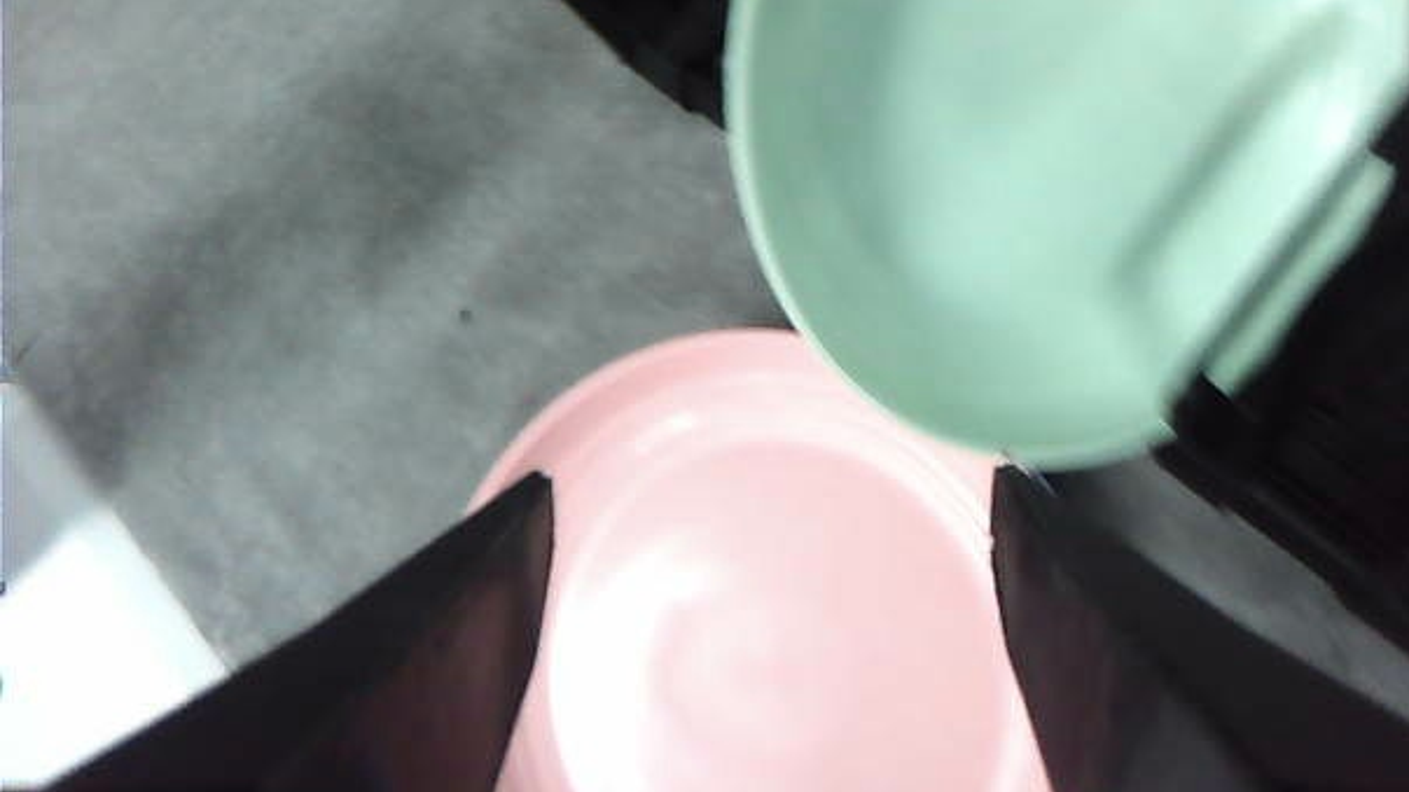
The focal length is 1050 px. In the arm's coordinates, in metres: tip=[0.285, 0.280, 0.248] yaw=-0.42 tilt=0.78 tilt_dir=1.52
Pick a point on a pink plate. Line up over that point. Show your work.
Pink plate: pixel (772, 638)
Where the gripper would land: (1004, 586)
Gap right in the picture ~ -0.071 m
Gap up in the picture ~ -0.015 m
Picture right, in the arm's axes = (cos(yaw), sin(yaw)) = (cos(-0.42), sin(-0.42)) = (0.913, -0.408)
Picture up, in the arm's axes = (-sin(yaw), cos(yaw)) = (0.408, 0.913)
Move = gap right * picture right + gap up * picture up = -0.071 * (0.913, -0.408) + (-0.015) * (0.408, 0.913) = (-0.071, 0.015) m
New position = tip + move = (0.285, 0.280) + (-0.071, 0.015) = (0.214, 0.295) m
Length of the move = sqrt((-0.071)**2 + 0.015**2) = 0.073 m
Lined up before the move (within 0.02 m)? 0.073 >= 0.02, so no
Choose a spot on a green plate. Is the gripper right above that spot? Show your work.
Green plate: pixel (1078, 22)
Where the gripper would land: (1004, 586)
Gap right in the picture ~ 0.037 m
Gap up in the picture ~ 0.147 m
Picture right, in the arm's axes = (cos(yaw), sin(yaw)) = (cos(-0.42), sin(-0.42)) = (0.913, -0.408)
Picture up, in the arm's axes = (-sin(yaw), cos(yaw)) = (0.408, 0.913)
Move = gap right * picture right + gap up * picture up = 0.037 * (0.913, -0.408) + 0.147 * (0.408, 0.913) = (0.094, 0.119) m
New position = tip + move = (0.285, 0.280) + (0.094, 0.119) = (0.379, 0.399) m
Length of the move = sqrt(0.094**2 + 0.119**2) = 0.152 m
Lined up (within 0.02 m)? 0.152 >= 0.02, so no
